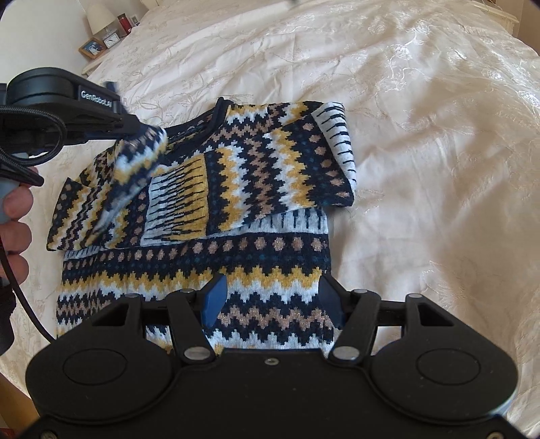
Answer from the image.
1. What's the z-distance of the bed at (422, 118) from the camera?
A: 5.1 centimetres
B: 15.0 centimetres
C: 8.7 centimetres
D: 25.6 centimetres
D
2. Determine the distance from the bed at (422, 118) to the nightstand at (93, 66).
A: 287.4 centimetres
B: 197.7 centimetres
B
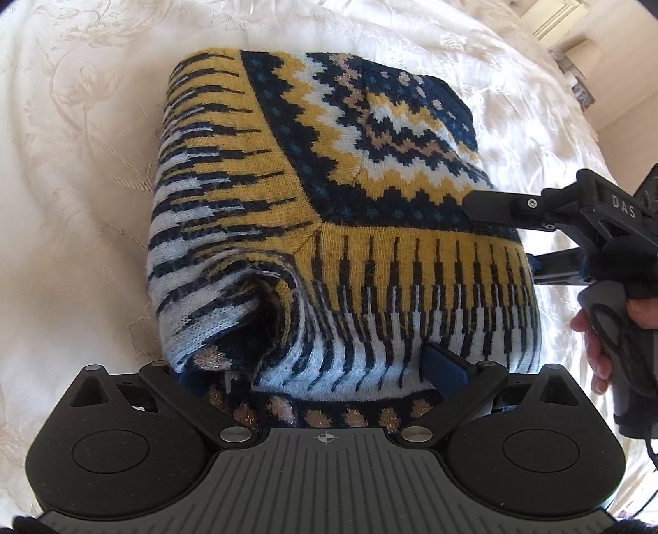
3. What's the z-distance of the spot at (221, 31) from the camera?
A: 25.4 centimetres
B: 16.3 centimetres
B
4. Determine the distance from the cream embroidered bedspread at (74, 172) to the spot at (221, 31).
A: 31.8 centimetres
B: 14.9 centimetres
C: 68.0 centimetres
B
